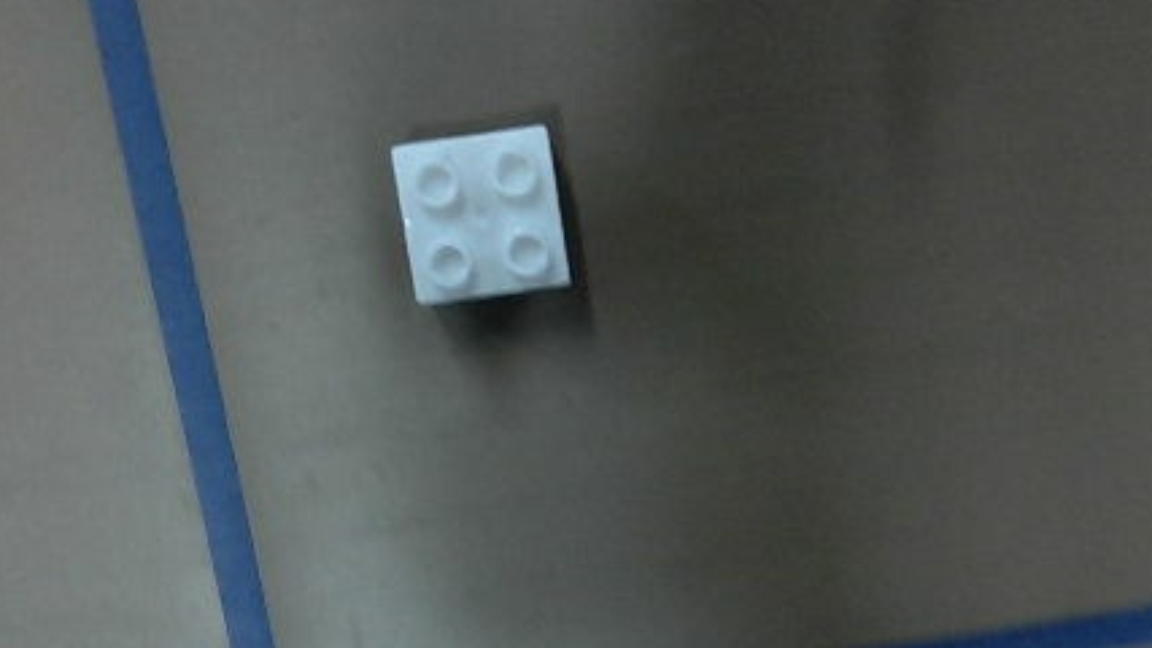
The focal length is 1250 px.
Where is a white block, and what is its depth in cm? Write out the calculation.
Position in the image: (481, 214)
Endpoints: (468, 136), (493, 296)
Size in the image = √((493 − 468)² + (296 − 136)²) = 162 px
Real size ≈ 3.4 cm
Depth = focal length × real size ÷ size in the image = 1250 × 3.4 ÷ 162 = 26.2 cm
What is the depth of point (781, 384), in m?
0.276
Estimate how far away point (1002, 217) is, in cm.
26.9
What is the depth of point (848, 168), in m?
0.267
